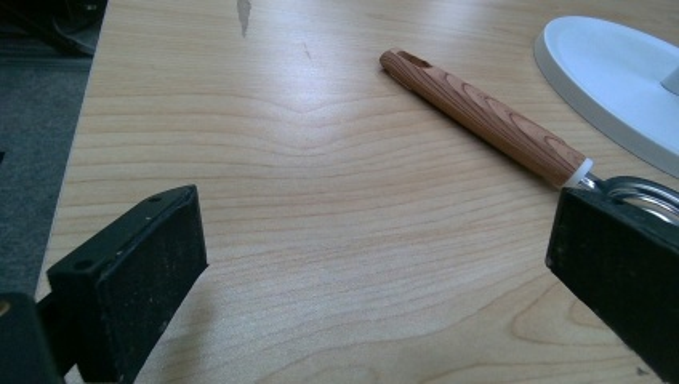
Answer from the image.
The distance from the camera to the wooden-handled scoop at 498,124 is 17.4 cm.
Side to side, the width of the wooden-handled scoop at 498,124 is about 1.9 cm.
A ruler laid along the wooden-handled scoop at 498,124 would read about 12.1 cm.
